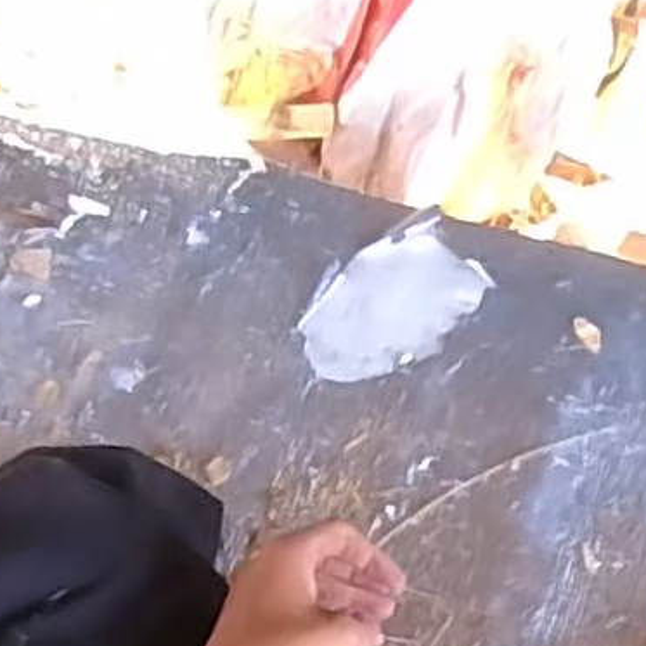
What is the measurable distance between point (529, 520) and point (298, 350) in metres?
0.21

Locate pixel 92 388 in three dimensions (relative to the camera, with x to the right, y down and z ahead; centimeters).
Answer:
(-17.0, 4.9, 79.1)

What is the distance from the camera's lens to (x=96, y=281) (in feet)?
2.80

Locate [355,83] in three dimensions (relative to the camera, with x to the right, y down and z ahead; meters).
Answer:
(0.041, -0.301, 1.395)

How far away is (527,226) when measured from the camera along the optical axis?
1.58 metres

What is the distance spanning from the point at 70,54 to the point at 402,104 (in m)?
0.71

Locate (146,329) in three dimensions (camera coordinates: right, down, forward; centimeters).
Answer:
(-13.6, 0.6, 82.6)

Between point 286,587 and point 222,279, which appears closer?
point 286,587

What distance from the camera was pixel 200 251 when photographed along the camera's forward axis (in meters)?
0.87

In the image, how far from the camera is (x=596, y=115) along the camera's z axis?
154.8 cm

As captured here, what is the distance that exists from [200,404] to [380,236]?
21.0cm

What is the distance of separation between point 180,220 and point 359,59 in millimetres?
566

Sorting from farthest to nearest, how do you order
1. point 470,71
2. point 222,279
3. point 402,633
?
point 470,71 → point 222,279 → point 402,633

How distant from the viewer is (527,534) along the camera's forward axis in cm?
71.4

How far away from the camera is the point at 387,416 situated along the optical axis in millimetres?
780

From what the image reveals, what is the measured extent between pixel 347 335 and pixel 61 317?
22.2 cm

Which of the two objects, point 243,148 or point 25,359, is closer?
point 25,359

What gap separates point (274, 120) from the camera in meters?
1.46

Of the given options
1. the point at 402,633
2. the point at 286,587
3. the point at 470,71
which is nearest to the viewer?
the point at 286,587

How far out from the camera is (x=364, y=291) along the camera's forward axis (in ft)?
2.78

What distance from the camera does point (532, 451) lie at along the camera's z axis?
0.75m

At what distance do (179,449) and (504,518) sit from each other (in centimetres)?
23.2

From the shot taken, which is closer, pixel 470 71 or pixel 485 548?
pixel 485 548
